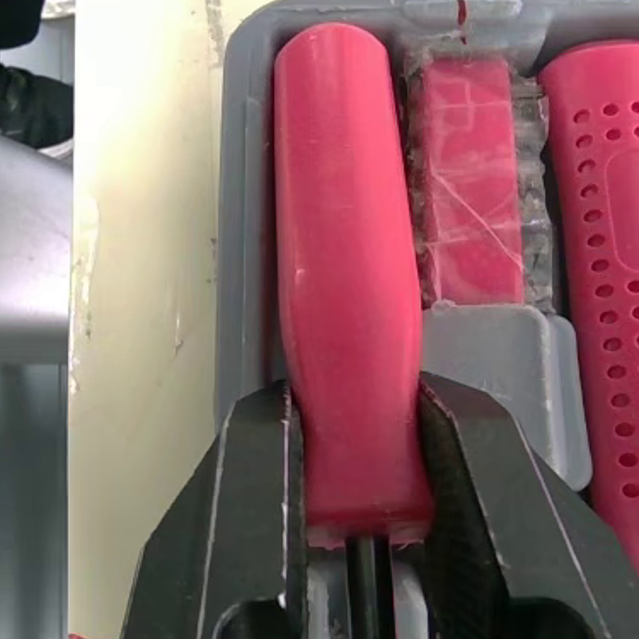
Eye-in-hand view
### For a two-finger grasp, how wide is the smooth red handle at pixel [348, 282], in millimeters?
20 millimeters

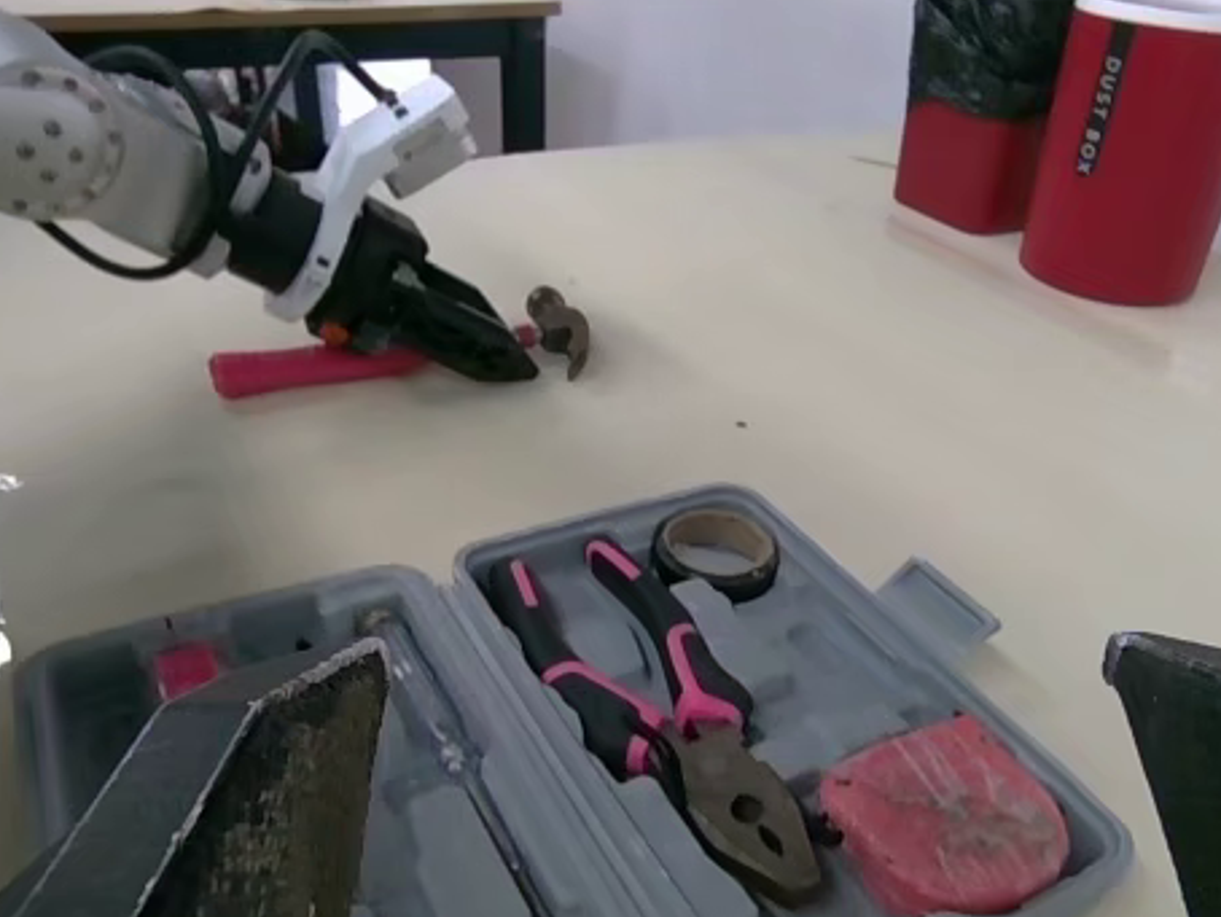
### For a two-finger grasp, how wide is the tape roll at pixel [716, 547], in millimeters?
43 millimeters

